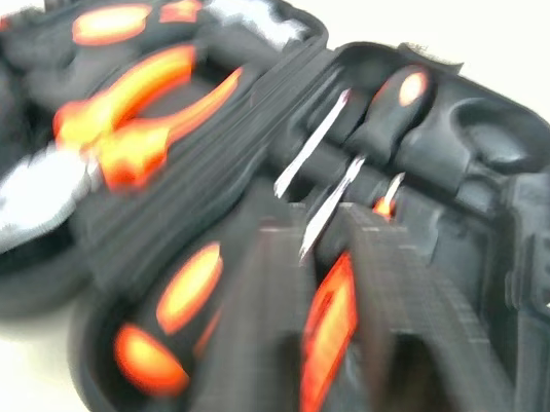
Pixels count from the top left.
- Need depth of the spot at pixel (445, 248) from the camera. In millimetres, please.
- 171 mm
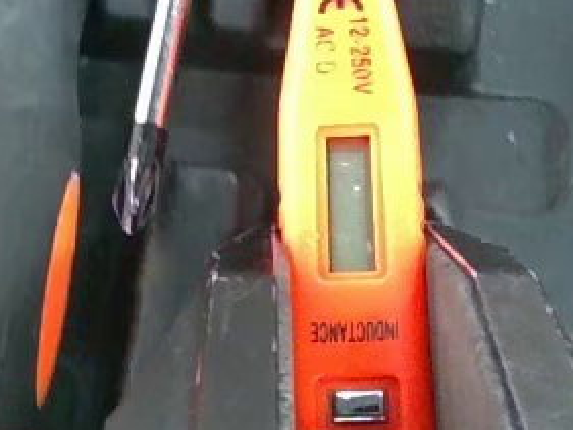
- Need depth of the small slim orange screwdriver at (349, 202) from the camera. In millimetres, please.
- 90 mm
